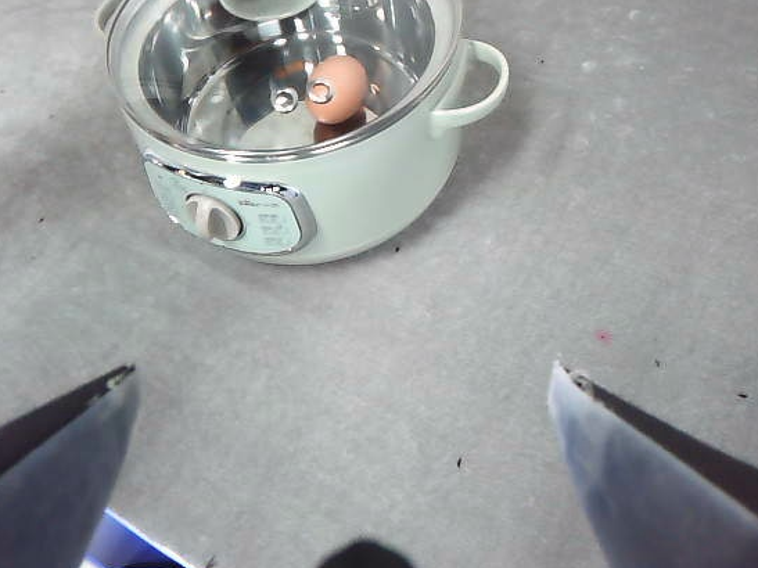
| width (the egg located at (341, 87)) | 2 inches |
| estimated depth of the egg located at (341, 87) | 17 inches |
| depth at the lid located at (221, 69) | 19 inches |
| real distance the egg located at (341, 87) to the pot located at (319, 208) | 4 inches |
